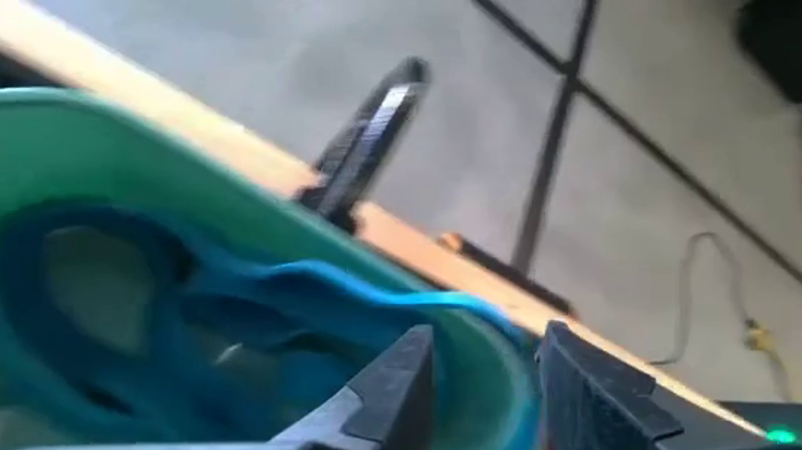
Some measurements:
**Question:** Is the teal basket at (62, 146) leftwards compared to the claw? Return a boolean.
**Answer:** true

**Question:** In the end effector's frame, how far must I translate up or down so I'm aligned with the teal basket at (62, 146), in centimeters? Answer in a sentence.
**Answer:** The TCP, moving up or down in gripper coordinates to center on the teal basket at (62, 146), needs to go 4.4 centimeters up.

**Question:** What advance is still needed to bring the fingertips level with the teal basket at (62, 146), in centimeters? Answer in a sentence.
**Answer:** The remaining forward travel before the fingers are even with the teal basket at (62, 146) is 0.9 centimeters.

